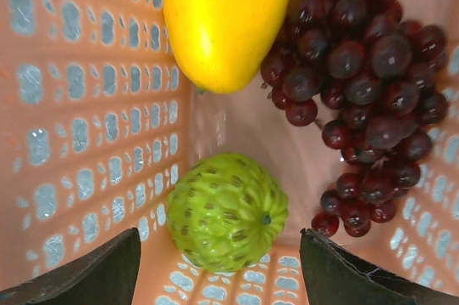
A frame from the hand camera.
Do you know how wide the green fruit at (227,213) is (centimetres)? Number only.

7.3

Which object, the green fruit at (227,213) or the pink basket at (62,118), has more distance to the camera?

green fruit

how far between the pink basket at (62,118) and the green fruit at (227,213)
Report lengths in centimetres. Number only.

9.6

